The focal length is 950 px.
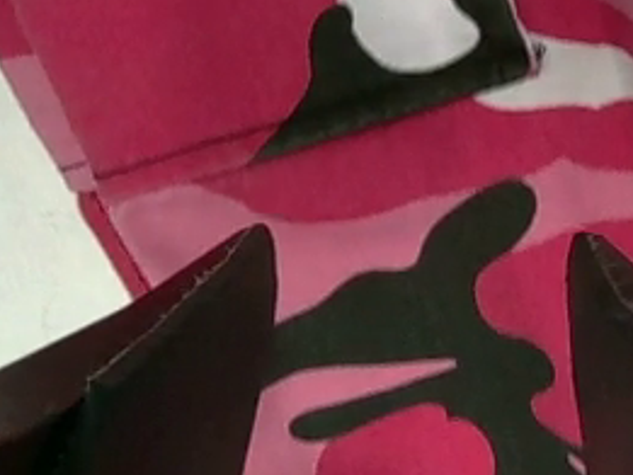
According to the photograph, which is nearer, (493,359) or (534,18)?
(534,18)

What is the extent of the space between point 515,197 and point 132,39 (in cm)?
9.0

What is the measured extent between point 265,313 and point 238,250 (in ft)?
0.049

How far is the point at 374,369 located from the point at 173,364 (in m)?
0.146

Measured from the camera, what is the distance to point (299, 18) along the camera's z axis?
199 mm

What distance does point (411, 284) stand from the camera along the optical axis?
0.229 m

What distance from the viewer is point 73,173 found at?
238mm

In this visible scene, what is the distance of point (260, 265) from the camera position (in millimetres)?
142

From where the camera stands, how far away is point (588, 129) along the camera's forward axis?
201 millimetres

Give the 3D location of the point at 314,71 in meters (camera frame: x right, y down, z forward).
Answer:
(0.000, -0.036, 0.204)

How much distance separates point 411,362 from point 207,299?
133 mm

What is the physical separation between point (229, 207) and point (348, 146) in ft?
0.103

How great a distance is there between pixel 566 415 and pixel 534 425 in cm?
1.0

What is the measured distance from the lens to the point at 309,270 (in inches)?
9.06

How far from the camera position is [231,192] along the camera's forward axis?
0.722 feet

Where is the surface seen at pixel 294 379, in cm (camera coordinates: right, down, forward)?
(-0.5, 3.5, 24.6)

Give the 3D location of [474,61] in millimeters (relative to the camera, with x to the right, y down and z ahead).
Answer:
(34, -37, 197)

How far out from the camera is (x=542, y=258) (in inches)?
8.54

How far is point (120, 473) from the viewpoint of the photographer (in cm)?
8.7
